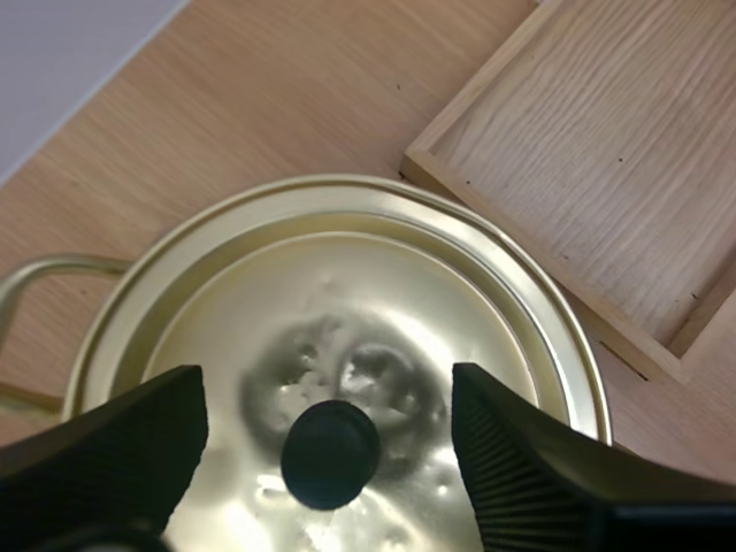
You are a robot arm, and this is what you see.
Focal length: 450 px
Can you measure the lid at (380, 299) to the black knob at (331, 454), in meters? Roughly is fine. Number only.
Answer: 0.05
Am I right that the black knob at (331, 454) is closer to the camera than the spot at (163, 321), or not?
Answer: Yes
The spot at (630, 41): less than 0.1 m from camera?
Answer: No
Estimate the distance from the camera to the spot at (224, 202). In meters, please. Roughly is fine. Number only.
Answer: 0.15
